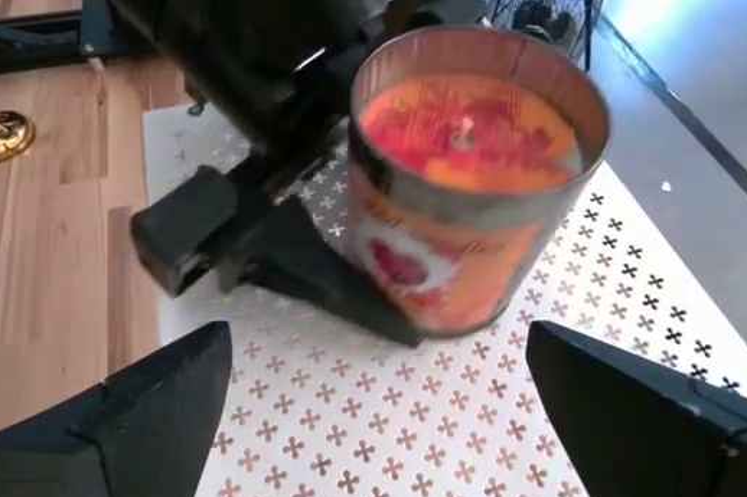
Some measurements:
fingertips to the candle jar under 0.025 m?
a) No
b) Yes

a) No

